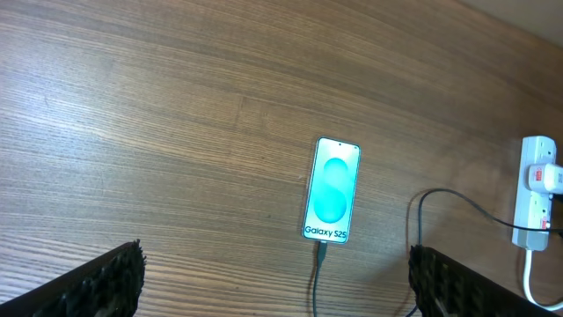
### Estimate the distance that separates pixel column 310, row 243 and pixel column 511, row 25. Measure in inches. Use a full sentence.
distance from pixel column 310, row 243 to pixel column 511, row 25 is roughly 23 inches

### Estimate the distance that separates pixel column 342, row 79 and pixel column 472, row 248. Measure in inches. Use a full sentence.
distance from pixel column 342, row 79 to pixel column 472, row 248 is roughly 15 inches

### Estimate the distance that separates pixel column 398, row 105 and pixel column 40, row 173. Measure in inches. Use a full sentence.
distance from pixel column 398, row 105 to pixel column 40, row 173 is roughly 20 inches

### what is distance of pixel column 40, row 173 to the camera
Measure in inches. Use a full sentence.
In this image, the depth of pixel column 40, row 173 is roughly 13 inches.

